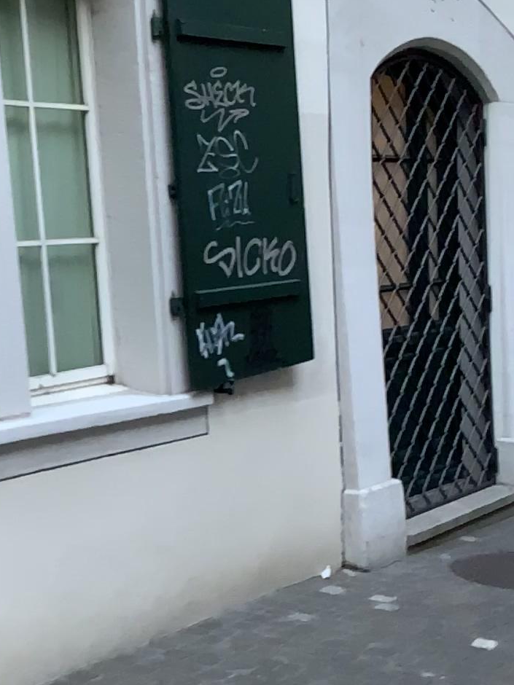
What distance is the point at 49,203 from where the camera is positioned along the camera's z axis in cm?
437

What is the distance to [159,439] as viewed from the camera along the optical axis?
4356 mm

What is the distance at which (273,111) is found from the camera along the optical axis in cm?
480

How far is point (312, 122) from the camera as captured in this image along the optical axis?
5058mm

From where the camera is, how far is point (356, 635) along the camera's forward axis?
4330 mm

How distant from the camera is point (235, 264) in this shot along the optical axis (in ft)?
15.3

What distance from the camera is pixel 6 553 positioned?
12.3ft

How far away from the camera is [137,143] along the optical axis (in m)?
4.35
